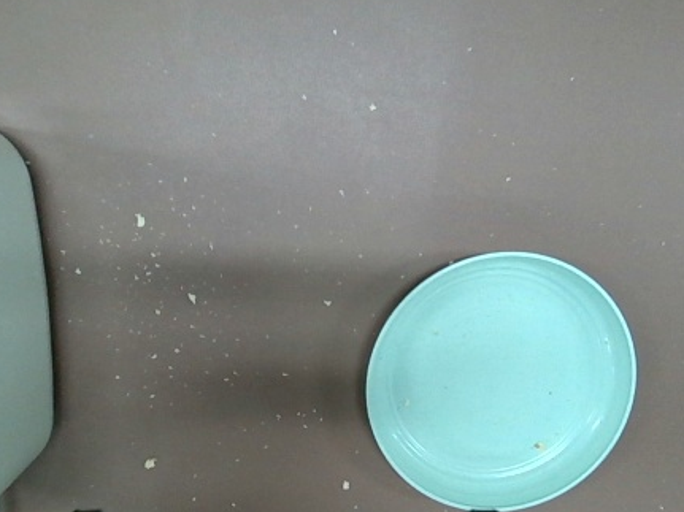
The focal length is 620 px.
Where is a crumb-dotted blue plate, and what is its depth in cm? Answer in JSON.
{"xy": [500, 390], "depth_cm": 46.9}
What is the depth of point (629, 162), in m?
0.44
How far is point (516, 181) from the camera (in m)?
0.44
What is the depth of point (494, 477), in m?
0.48
